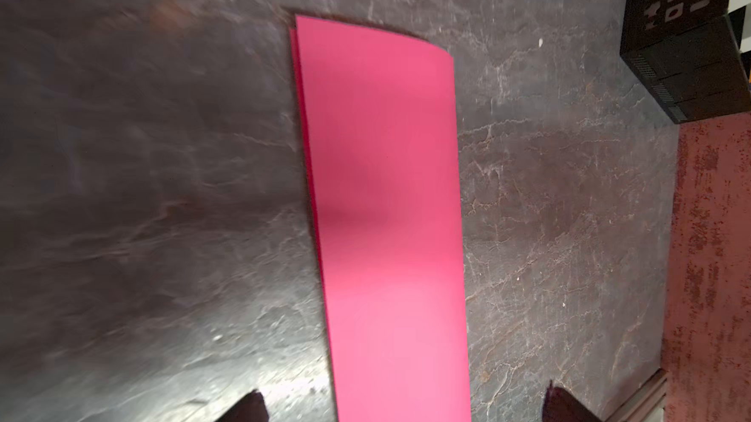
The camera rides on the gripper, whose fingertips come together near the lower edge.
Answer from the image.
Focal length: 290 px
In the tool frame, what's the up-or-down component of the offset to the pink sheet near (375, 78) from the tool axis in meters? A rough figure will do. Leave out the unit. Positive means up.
+0.09

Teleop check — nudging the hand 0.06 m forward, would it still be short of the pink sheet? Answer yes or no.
Yes.

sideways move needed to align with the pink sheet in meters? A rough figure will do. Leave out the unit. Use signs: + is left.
+0.02

